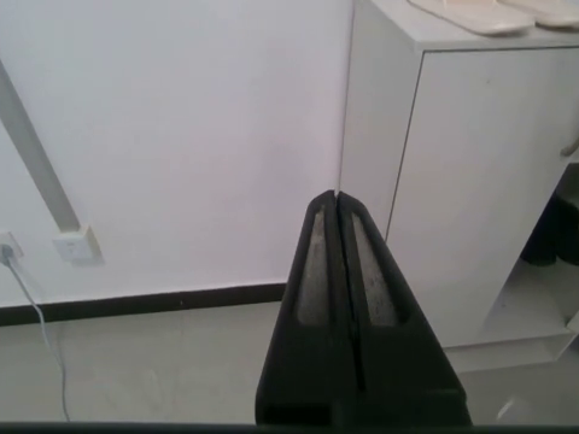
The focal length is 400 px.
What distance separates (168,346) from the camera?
908mm

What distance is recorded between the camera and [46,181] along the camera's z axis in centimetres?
71.0

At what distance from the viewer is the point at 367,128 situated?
0.580 m

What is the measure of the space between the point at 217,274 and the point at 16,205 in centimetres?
41.6

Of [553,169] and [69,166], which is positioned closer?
[553,169]

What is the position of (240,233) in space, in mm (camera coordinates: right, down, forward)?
(-106, 35, 851)

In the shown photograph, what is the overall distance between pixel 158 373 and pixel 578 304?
91.1 centimetres

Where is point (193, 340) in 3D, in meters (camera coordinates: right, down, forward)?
(-0.225, 0.289, 0.919)

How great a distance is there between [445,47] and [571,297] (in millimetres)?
696

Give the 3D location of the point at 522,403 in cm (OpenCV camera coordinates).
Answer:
(52.9, 42.3, 85.3)

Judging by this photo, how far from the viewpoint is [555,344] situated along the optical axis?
90.2 centimetres

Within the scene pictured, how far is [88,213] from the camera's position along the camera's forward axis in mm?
774

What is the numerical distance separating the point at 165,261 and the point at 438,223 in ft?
1.936

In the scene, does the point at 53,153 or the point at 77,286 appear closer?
the point at 53,153

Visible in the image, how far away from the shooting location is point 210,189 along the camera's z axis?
0.775 metres

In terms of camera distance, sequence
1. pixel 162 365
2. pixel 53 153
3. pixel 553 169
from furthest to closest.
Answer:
pixel 162 365 → pixel 53 153 → pixel 553 169

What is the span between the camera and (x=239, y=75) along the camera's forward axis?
65.6 centimetres

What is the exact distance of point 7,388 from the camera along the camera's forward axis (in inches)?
33.07

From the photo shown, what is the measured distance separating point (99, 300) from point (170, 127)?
1.552 ft

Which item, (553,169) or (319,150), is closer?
(553,169)

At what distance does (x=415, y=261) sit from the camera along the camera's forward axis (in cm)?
59.1

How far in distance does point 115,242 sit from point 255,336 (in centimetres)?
37.9

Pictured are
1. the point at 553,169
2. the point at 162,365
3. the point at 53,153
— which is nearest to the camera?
the point at 553,169
